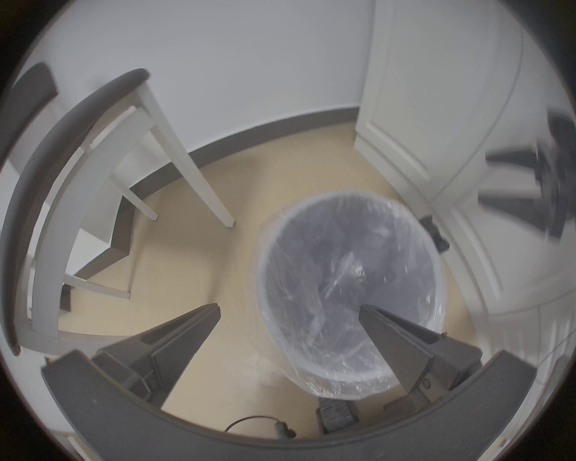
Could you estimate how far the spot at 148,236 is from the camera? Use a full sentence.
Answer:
The spot at 148,236 sits 19.3 inches from the camera.
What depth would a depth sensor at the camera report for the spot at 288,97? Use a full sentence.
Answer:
The camera sees the spot at 288,97 at a depth of 20.2 inches.
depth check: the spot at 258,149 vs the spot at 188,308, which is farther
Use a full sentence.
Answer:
Of the spot at 258,149 and the spot at 188,308, the one farther from the camera is the spot at 258,149.
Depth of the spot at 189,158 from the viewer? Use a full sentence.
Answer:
The spot at 189,158 appears at a camera distance of 9.9 inches.
